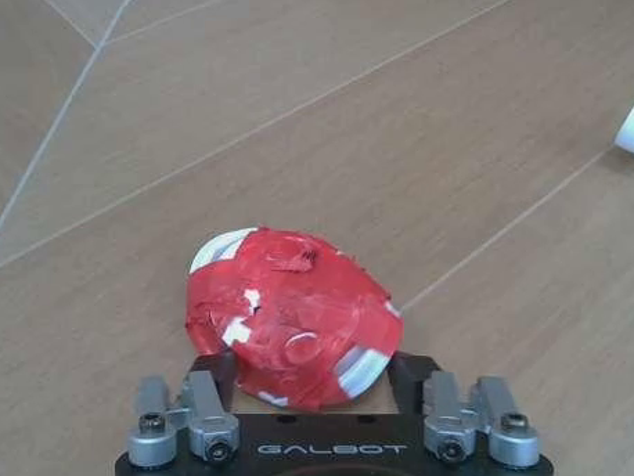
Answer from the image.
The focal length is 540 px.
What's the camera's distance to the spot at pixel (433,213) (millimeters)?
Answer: 289 mm
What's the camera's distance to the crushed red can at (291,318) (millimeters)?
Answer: 190 mm
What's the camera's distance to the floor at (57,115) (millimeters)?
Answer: 329 mm
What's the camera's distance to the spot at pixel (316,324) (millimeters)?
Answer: 190 mm
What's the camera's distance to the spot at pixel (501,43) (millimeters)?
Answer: 389 mm
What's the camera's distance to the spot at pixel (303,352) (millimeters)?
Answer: 188 mm
